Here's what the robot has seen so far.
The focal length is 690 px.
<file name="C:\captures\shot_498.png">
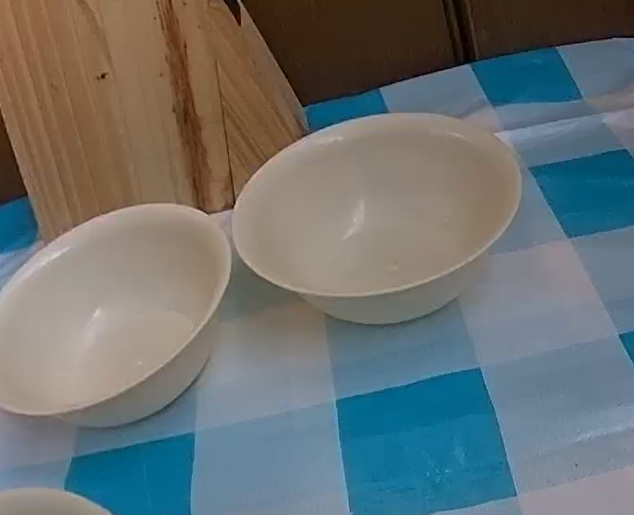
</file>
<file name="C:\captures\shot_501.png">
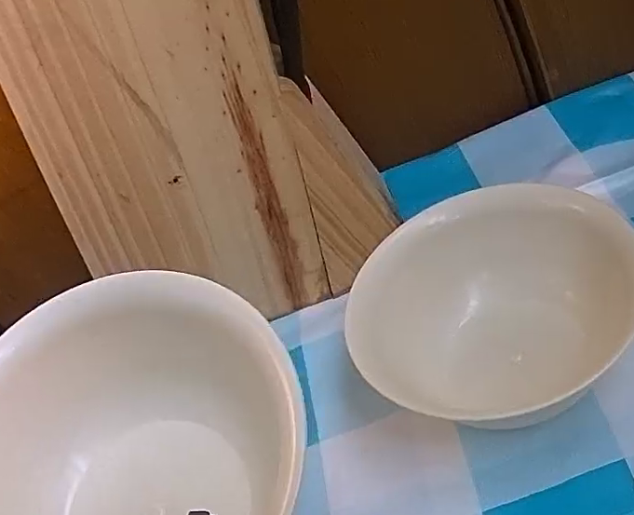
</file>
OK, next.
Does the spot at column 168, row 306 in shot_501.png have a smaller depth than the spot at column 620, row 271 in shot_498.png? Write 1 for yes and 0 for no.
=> 1
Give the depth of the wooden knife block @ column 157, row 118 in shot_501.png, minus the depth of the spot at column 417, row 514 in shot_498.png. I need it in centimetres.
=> 6.9
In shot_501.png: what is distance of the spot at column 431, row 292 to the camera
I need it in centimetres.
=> 28.6
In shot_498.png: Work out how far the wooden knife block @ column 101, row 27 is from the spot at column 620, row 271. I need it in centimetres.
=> 25.0
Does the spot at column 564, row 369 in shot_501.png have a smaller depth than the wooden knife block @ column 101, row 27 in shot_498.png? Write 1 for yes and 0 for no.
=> 1
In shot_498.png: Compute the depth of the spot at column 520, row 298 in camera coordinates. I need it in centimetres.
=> 27.4
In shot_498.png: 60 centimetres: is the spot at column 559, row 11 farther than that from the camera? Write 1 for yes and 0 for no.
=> 0
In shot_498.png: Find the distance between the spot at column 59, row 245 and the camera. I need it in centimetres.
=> 30.8
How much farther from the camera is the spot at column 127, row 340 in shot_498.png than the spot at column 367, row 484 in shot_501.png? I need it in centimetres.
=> 4.2
